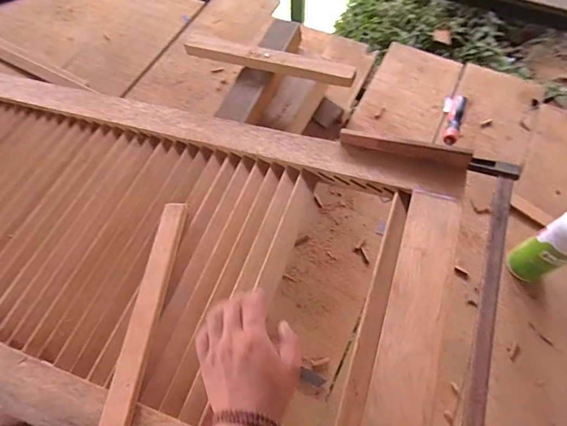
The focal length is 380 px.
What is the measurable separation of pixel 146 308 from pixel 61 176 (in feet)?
1.023

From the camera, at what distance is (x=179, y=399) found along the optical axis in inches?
17.81

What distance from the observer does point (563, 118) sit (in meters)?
0.881

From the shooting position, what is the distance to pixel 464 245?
2.455ft

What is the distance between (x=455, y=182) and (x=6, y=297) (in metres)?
0.657

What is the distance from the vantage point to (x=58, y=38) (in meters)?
1.033

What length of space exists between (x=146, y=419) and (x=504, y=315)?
608 millimetres

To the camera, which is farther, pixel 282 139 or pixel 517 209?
pixel 517 209

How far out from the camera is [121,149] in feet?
2.173

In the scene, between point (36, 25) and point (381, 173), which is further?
point (36, 25)

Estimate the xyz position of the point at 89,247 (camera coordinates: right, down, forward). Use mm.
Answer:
(-287, 51, 566)

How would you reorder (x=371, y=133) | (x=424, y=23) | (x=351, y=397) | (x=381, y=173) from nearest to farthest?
(x=351, y=397), (x=381, y=173), (x=371, y=133), (x=424, y=23)

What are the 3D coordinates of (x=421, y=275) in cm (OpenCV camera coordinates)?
(17.5, 8.0, 48.6)

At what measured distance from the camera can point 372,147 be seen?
1.934ft

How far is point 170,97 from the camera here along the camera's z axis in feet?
3.111

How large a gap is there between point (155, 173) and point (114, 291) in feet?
0.662

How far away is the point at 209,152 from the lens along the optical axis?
0.644m

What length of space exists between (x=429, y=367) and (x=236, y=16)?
3.294ft

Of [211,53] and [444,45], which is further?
[444,45]

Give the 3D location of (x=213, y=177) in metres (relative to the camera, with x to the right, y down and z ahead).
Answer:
(-0.112, -0.057, 0.615)

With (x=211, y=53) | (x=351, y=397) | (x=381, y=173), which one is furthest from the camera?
(x=211, y=53)

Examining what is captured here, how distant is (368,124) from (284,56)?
0.267 meters

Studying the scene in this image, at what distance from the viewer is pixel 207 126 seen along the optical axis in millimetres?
661
